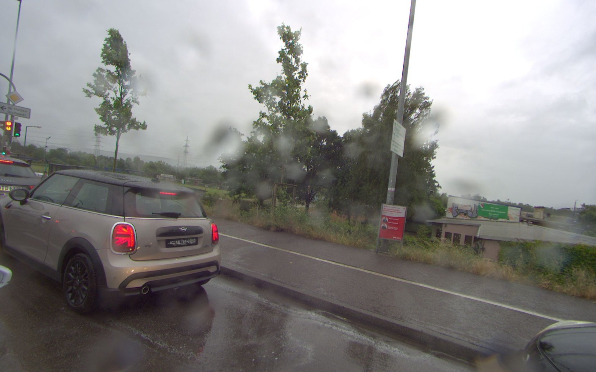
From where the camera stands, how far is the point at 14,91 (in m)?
18.2

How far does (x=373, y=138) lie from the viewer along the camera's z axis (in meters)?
32.5

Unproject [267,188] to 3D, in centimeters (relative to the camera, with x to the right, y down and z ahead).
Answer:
(-437, -74, 4240)

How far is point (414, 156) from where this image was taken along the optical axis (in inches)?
1307

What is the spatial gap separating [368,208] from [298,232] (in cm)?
2835

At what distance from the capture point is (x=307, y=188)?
141ft

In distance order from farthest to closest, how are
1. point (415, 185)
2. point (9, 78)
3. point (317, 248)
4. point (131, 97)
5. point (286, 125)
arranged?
point (415, 185) → point (9, 78) → point (131, 97) → point (286, 125) → point (317, 248)

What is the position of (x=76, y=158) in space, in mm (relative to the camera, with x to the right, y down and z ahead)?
(-14887, -2281, 20479)

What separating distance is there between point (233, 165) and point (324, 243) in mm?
36565

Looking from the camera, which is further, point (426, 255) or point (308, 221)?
point (308, 221)

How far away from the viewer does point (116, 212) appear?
3.22 m

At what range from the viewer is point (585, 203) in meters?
72.1

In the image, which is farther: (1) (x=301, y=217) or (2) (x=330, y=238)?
(1) (x=301, y=217)

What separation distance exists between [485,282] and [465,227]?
31.7 metres

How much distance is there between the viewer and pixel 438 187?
5198 centimetres

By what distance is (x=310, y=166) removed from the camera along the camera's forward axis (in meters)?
41.7

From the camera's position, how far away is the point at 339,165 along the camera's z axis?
39556mm

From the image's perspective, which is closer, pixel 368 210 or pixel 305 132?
pixel 305 132

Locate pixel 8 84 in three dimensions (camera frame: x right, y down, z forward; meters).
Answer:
(-21.44, -7.78, 22.59)

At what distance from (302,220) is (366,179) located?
2742 centimetres

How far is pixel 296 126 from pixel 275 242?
4065mm

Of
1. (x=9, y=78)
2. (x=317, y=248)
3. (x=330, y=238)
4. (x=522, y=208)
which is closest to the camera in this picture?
(x=317, y=248)

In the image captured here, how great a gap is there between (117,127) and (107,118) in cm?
75
